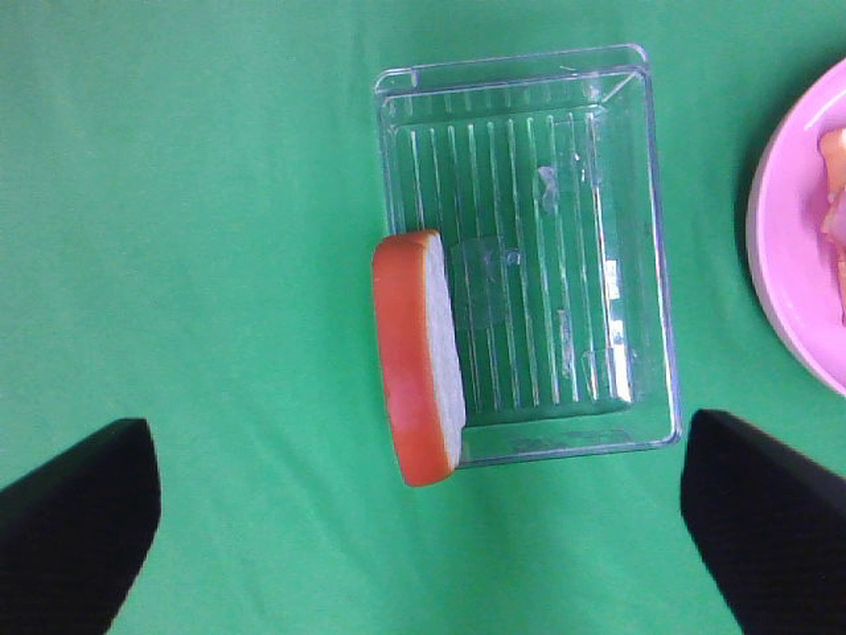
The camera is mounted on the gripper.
1. How far forward is the bread slice located at (421, 376), measured from the fingertips along where the gripper points? [cm] No need to be exact.
11cm
2. How far must the fingertips go to be at the plate located at (791, 257)? [cm] No need to be exact.
32cm
